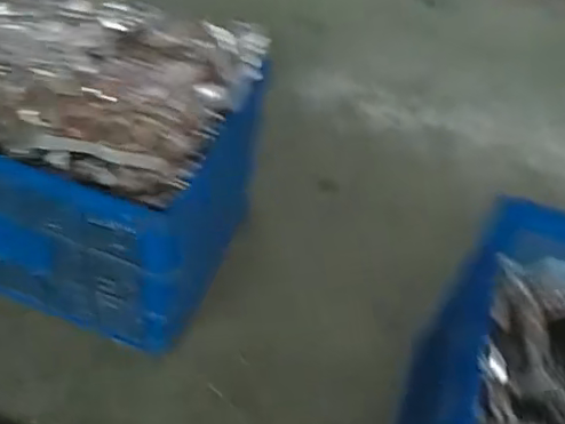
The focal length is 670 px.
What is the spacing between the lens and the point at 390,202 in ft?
6.166

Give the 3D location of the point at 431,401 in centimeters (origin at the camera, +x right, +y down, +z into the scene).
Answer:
(28.4, 36.7, 130.8)

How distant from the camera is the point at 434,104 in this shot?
246.8 cm

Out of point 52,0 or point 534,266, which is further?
point 52,0

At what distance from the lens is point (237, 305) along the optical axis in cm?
151.8

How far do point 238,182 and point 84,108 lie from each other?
0.482m

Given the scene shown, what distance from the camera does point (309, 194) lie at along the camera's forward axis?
6.155 feet

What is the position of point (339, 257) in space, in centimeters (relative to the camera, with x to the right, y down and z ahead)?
(15.0, 12.8, 186.8)

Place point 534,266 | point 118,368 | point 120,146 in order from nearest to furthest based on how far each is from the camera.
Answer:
point 120,146, point 534,266, point 118,368

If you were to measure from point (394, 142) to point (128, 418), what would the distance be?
141.4 centimetres

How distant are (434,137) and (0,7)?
152.1 cm

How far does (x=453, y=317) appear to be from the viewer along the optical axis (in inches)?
53.92

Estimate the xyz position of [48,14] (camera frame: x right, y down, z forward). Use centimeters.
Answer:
(-50.5, -42.5, 142.7)

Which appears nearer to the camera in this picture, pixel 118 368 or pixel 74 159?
pixel 74 159

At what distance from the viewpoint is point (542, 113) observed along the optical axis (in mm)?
2457

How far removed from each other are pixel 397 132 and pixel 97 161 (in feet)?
4.697

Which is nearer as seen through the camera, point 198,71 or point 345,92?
point 198,71

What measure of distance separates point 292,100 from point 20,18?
118.1cm

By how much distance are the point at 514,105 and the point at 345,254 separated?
995 millimetres

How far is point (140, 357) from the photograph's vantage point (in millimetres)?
1484

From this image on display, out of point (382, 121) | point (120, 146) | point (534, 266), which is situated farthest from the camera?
point (382, 121)

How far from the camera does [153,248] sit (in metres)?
1.262

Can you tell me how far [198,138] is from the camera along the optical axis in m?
1.290
